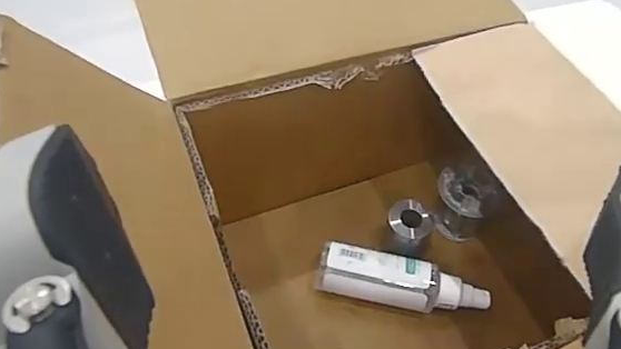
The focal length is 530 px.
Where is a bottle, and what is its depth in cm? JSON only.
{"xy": [403, 281], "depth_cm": 41.3}
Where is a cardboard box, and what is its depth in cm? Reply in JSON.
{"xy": [323, 86], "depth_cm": 39.8}
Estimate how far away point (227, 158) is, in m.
0.41
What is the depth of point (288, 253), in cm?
45.7
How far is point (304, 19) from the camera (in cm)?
41.0
